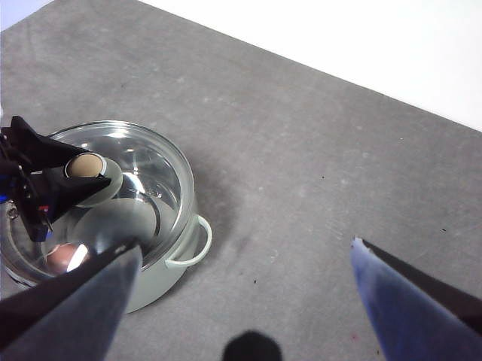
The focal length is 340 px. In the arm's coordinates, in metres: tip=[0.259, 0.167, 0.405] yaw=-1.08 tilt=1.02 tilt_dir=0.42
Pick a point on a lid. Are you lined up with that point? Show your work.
Lid: pixel (146, 203)
Where the gripper would land, going straight down: below the image
Error right in the image: about -0.117 m
Error up in the image: about 0.241 m
Image right, in the arm's axes = (cos(yaw), sin(yaw)) = (cos(-1.08), sin(-1.08)) = (0.471, -0.882)
Image up, in the arm's axes = (-sin(yaw), cos(yaw)) = (0.882, 0.471)
Move = error right * image right + error up * image up = -0.117 * (0.471, -0.882) + 0.241 * (0.882, 0.471) = (0.157, 0.217) m
Goal = tip + move = (0.259, 0.167) + (0.157, 0.217) = (0.416, 0.384) m
Length of the move = sqrt(0.157^2 + 0.217^2) = 0.268 m
Lined up (within 0.02 m)? 0.268 >= 0.02, so no
